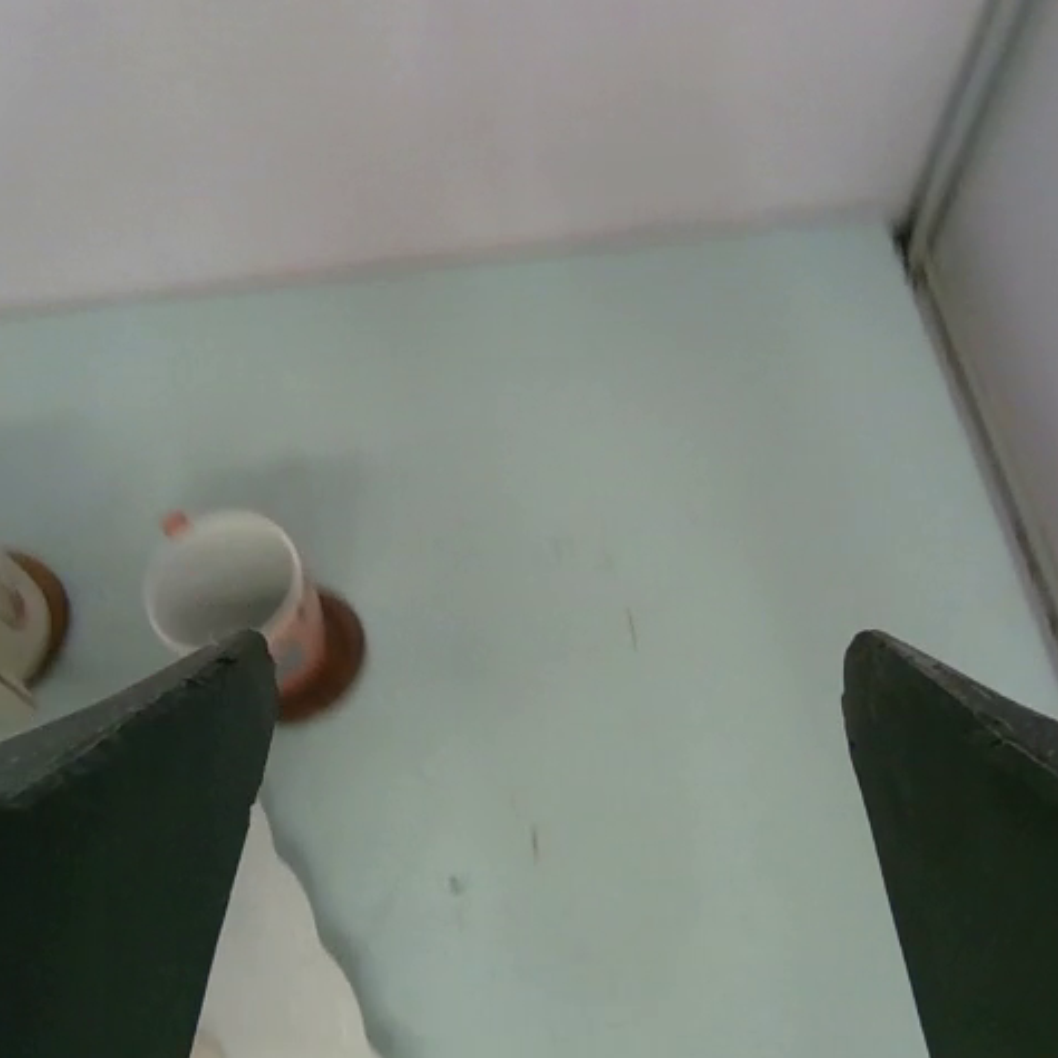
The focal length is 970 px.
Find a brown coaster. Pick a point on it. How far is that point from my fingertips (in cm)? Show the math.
Where the fingertips would meet: at (554, 653), depth: about 14.9 cm
Brown coaster: at (344, 652), depth: about 58.5 cm
Forward = object depth - fingertip depth = 58.5 - 14.9 = 43.6 cm
Right of the fingertips: about -13.0 cm
Down from the fingertips: about 5.2 cm
Total distance = sqrt(forward^2 + right^2 + down^2) = sqrt(43.6^2 + (-13.0)^2 + 5.2^2) = 45.8 cm
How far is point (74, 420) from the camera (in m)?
0.681
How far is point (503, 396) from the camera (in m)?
0.679
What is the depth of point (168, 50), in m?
0.563
